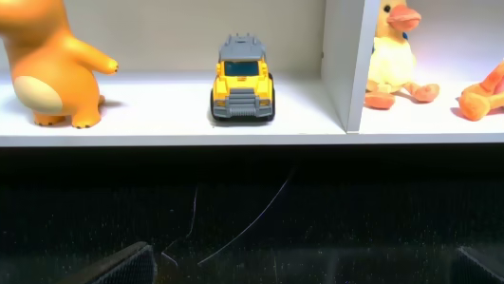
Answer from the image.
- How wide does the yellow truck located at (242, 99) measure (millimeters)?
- 51 millimetres
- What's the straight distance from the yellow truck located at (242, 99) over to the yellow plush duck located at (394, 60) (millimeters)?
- 177 millimetres
